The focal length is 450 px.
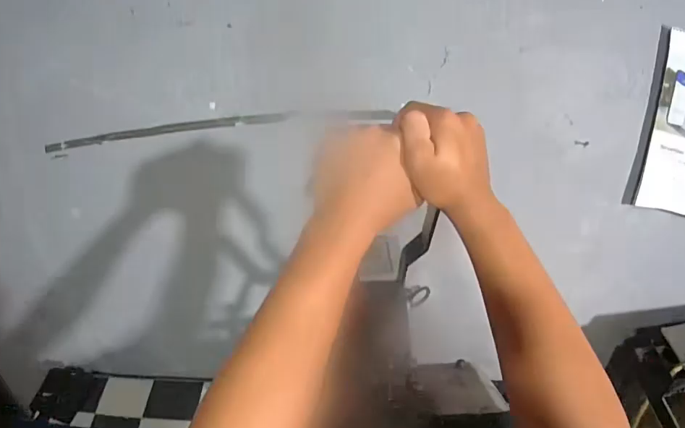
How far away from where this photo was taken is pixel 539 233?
978 mm

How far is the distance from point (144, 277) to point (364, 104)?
625 millimetres

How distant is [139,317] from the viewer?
100.6cm

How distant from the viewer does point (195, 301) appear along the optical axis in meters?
0.968

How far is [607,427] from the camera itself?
0.846ft

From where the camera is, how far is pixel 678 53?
0.708 meters

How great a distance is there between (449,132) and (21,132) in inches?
37.29

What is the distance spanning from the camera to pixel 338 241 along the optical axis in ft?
1.163

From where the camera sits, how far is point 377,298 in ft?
2.494

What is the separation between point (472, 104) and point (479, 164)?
1.550 ft

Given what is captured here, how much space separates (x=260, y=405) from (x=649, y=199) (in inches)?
39.41

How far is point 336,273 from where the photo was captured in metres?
0.351

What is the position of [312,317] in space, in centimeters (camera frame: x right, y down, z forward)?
(-2.3, 7.9, 33.3)

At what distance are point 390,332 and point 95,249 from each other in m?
0.700

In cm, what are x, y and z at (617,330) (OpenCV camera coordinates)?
(88.2, 33.5, 118.2)

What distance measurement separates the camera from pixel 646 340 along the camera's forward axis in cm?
91.2

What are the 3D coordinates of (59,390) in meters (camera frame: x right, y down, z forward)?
(-0.789, 0.451, 0.970)
